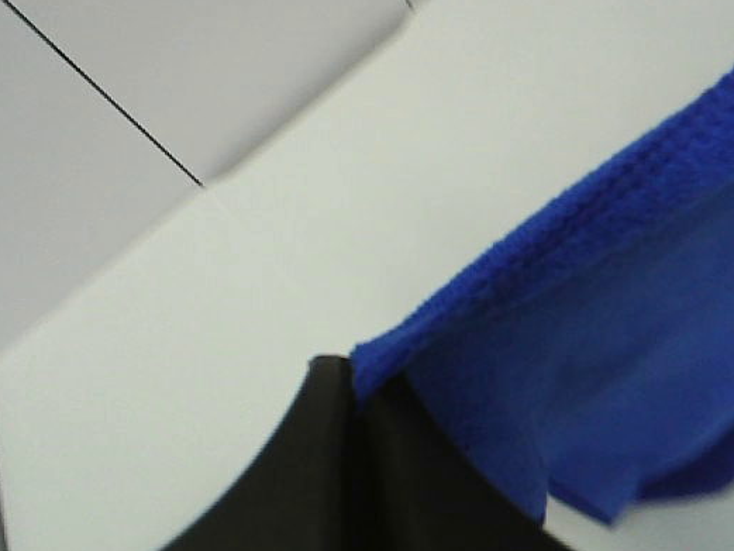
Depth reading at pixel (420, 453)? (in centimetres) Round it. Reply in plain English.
It's roughly 9cm from the lens.
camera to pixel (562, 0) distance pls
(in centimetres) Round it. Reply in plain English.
Estimated at 61cm.
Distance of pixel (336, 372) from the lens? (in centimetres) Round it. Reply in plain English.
Its depth is about 11cm.
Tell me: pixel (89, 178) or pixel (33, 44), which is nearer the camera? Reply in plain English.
Pixel (33, 44) is closer to the camera.
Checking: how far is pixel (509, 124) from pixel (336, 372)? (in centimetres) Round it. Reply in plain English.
Around 50cm.
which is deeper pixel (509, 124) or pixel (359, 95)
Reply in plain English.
Pixel (359, 95), I'd say.
